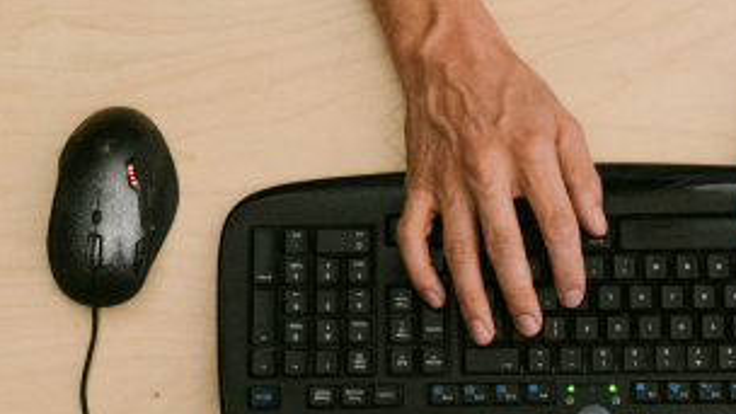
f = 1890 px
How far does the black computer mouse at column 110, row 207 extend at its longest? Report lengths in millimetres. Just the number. 121
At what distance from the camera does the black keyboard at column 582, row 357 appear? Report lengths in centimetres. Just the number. 113.0
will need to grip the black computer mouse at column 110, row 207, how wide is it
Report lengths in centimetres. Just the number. 7.3
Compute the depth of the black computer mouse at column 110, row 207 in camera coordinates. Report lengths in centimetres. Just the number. 114.8
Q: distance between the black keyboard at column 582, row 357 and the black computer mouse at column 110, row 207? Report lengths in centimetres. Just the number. 30.1
